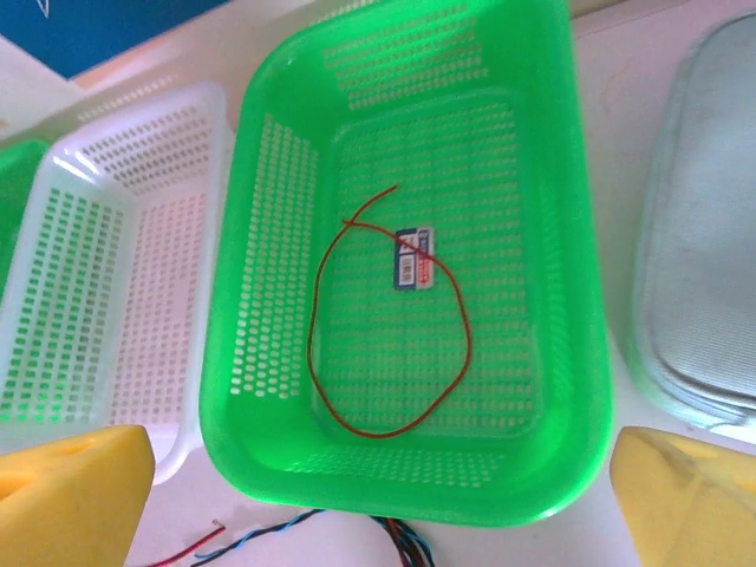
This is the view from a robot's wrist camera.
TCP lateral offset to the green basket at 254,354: Left by 4 in
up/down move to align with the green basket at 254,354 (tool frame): Down by 5 in
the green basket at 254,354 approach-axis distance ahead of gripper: 9 in
